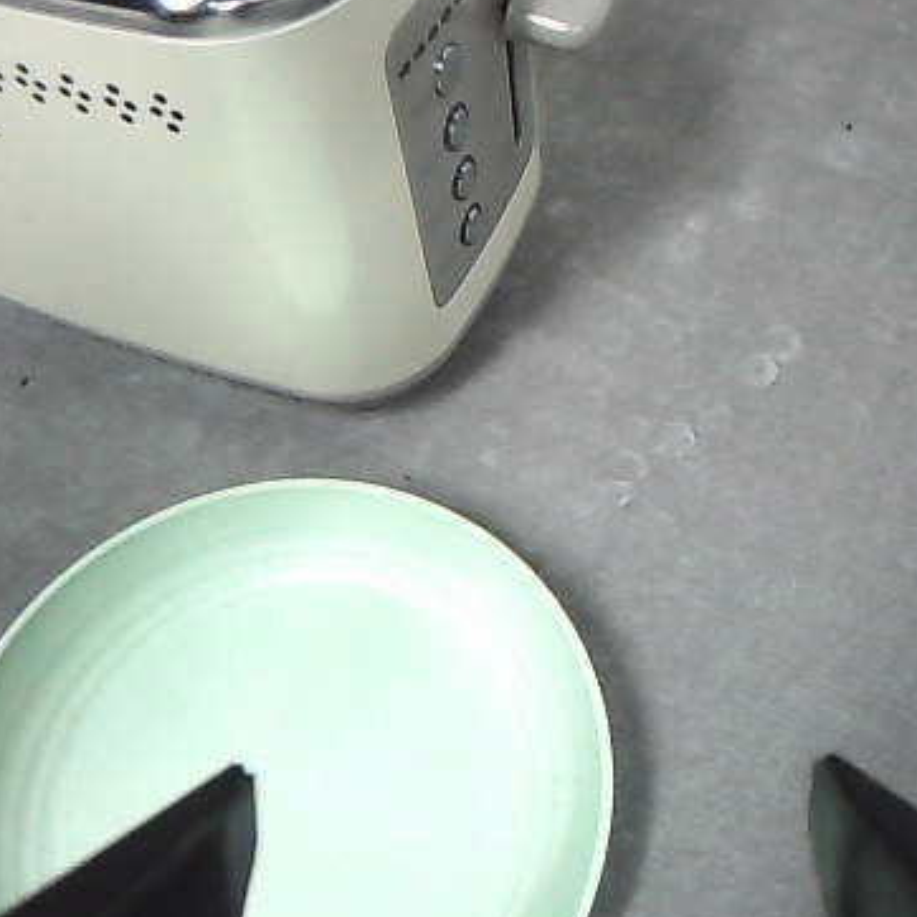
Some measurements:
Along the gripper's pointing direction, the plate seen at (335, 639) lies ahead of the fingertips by 9.3 inches.
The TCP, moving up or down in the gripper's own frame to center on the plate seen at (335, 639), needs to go 4.0 inches down.
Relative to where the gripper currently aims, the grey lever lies 0.3 inches to the right and 3.6 inches up.
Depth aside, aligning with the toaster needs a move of 3.1 inches to the left and 2.2 inches up.
